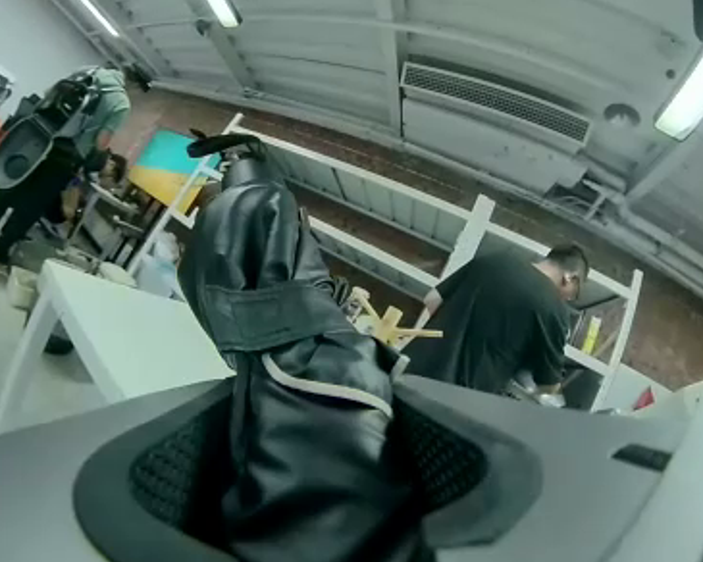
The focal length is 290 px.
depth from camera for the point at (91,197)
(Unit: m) 2.11 metres
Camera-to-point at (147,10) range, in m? 2.15 metres
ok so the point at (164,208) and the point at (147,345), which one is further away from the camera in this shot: the point at (164,208)
